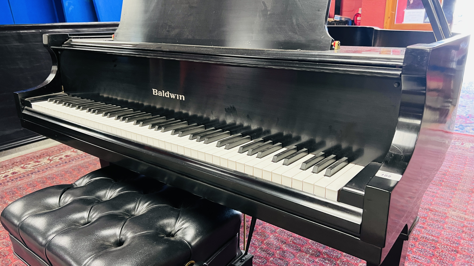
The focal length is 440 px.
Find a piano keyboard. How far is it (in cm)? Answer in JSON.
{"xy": [212, 145], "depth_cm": 138.9}
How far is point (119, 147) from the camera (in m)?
1.588
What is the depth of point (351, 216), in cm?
106.8
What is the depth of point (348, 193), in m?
1.060
